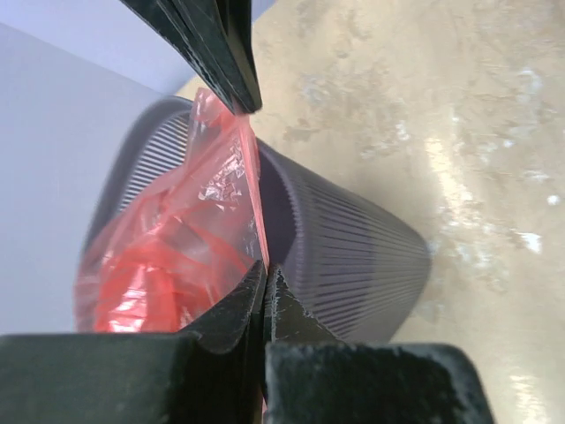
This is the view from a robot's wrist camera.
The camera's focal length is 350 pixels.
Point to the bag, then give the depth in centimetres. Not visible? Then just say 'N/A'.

(168,255), 22.9 cm

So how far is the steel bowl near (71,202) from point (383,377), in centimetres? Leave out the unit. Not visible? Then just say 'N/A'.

N/A

